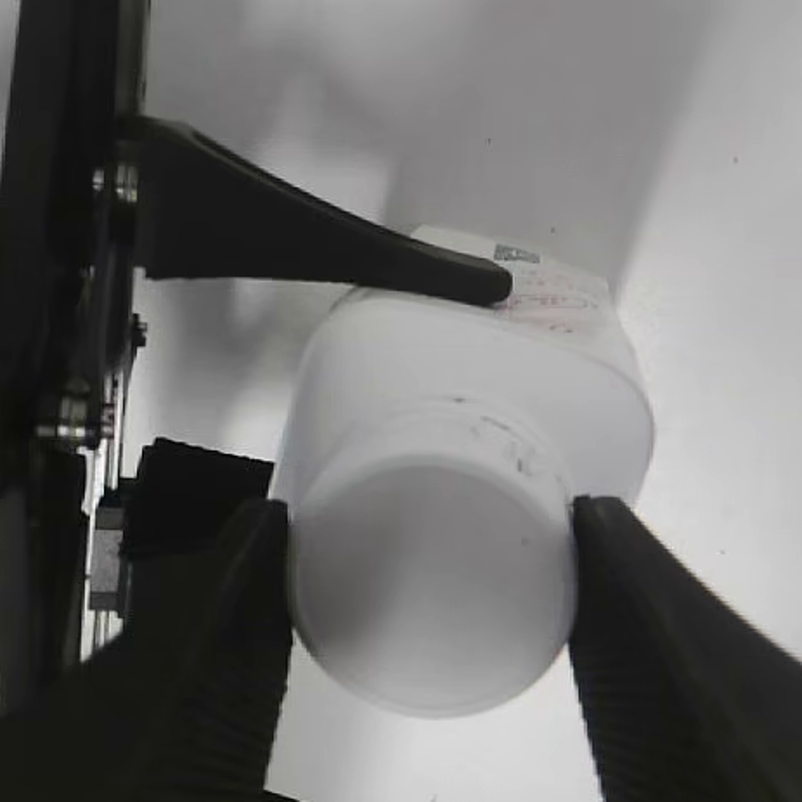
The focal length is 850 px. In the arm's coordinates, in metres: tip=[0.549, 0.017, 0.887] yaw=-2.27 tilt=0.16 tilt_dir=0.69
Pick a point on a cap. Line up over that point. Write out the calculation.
Cap: pixel (430, 582)
Spot straight below the gripper: (433, 562)
Error right in the picture ≈ 0.002 m
Error up in the picture ≈ 0.008 m, ignoring height (the point only appears below the landing spot because of the viewpoint)
Picture right, in the arm's axes = (cos(yaw), sin(yaw)) = (cos(-2.27), sin(-2.27)) = (-0.644, -0.765)
Picture up, in the arm's axes = (-sin(yaw), cos(yaw)) = (0.765, -0.644)
Move = error right × picture right + error up × picture up = 0.002 × (-0.644, -0.765) + 0.008 × (0.765, -0.644) = (0.005, -0.007) m
Target = tip + move = (0.549, 0.017) + (0.005, -0.007) = (0.554, 0.010) m
Length of the move = √(0.005² + (-0.007)²) = 0.009 m
Lined up to begin with (within 0.02 m)? 0.009 < 0.02, so yes
